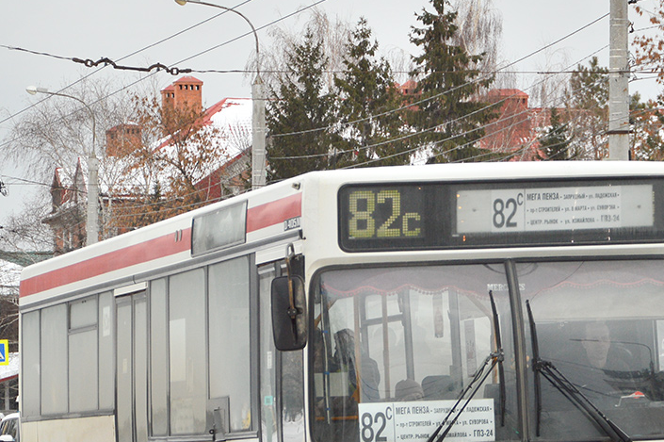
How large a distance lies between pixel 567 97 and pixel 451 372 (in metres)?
57.0

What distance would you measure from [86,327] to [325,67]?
2072 inches

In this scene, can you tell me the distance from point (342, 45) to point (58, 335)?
52.7m

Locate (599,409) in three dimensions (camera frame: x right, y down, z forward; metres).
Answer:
(1.50, 1.06, 10.32)

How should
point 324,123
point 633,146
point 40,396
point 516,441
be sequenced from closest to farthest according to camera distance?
point 516,441 < point 40,396 < point 633,146 < point 324,123

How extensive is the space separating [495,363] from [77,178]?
205 ft

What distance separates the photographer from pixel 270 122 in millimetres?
66154

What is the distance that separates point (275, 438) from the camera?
11054 mm

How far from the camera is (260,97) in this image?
33146mm

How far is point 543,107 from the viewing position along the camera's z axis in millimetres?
65877

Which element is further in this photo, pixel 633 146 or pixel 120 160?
pixel 120 160

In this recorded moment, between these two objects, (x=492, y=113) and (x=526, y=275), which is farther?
(x=492, y=113)

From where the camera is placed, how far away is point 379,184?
10.7 meters

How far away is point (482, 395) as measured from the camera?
33.7ft

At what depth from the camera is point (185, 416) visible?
13.0 metres

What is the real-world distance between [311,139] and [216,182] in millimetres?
6134

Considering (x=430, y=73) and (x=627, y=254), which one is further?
(x=430, y=73)

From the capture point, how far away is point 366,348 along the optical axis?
10398mm

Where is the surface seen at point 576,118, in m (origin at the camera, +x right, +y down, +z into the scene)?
(8.42, -3.53, 63.26)

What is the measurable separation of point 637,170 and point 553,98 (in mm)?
57926

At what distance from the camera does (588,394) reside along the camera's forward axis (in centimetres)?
1035

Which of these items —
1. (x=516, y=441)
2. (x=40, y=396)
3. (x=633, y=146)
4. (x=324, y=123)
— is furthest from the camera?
(x=324, y=123)

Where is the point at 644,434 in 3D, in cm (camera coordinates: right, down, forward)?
(176, 121, 1035)
